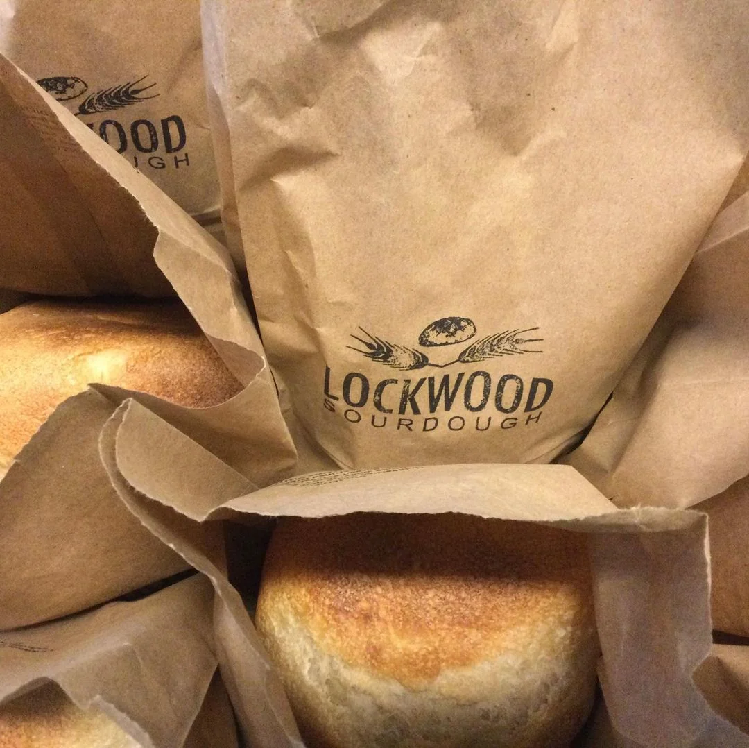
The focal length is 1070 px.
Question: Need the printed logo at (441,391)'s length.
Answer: About 8.7 centimeters.

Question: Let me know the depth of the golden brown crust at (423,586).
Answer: About 39.9 centimeters.

